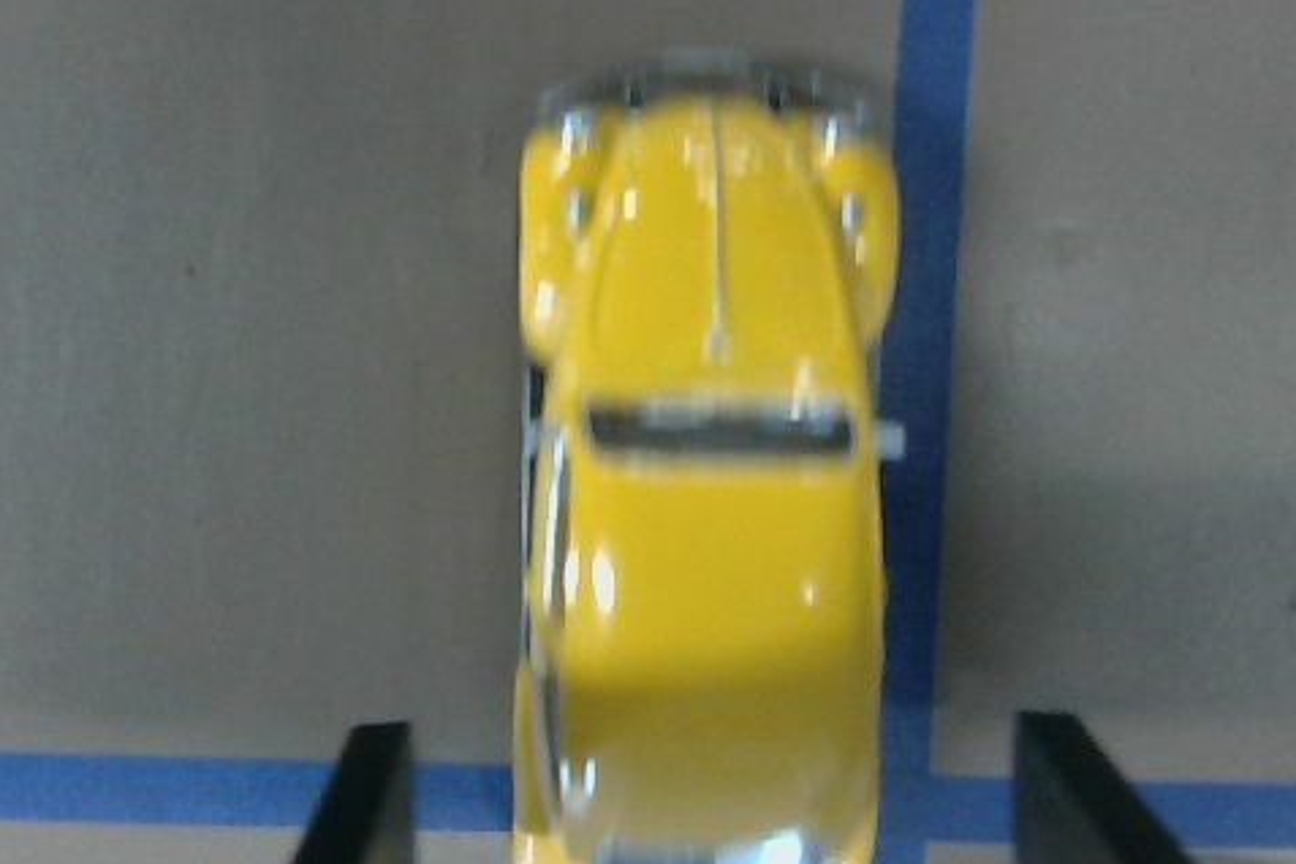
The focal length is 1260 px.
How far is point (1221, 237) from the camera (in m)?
0.18
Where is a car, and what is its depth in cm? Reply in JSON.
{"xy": [707, 194], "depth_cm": 14.5}
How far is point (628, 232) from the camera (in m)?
0.15
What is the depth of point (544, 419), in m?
0.15
